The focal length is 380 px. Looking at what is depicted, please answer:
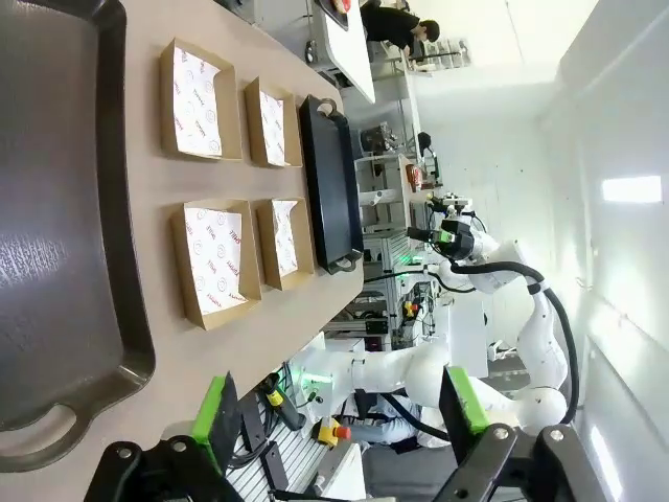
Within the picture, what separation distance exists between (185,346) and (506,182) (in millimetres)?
4333

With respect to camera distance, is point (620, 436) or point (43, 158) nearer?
point (43, 158)

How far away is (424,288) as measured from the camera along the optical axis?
270.5 centimetres

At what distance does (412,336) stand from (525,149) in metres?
2.708

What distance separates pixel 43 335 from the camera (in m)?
0.235

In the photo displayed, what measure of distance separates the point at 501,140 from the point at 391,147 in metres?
1.501

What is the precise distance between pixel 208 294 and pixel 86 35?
0.335m

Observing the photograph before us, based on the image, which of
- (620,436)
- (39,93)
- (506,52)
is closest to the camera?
(39,93)

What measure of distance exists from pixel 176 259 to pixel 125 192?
11.6 centimetres

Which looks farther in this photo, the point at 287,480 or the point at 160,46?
the point at 287,480

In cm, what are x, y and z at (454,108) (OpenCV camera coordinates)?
(135.9, -166.9, 390.6)

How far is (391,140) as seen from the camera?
10.869 feet

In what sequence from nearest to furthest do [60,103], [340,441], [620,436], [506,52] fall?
1. [60,103]
2. [340,441]
3. [620,436]
4. [506,52]

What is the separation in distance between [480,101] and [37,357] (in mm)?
4442

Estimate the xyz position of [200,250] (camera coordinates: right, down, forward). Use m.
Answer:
(-0.163, -0.007, 0.443)

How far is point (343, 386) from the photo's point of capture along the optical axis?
978 millimetres

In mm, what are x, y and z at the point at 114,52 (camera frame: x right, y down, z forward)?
(-214, -198, 287)

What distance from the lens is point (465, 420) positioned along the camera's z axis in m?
0.099

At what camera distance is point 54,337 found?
24.5 cm

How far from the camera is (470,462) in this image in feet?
0.254

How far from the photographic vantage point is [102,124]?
0.295 metres

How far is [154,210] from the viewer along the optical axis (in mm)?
373

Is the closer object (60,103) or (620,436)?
(60,103)
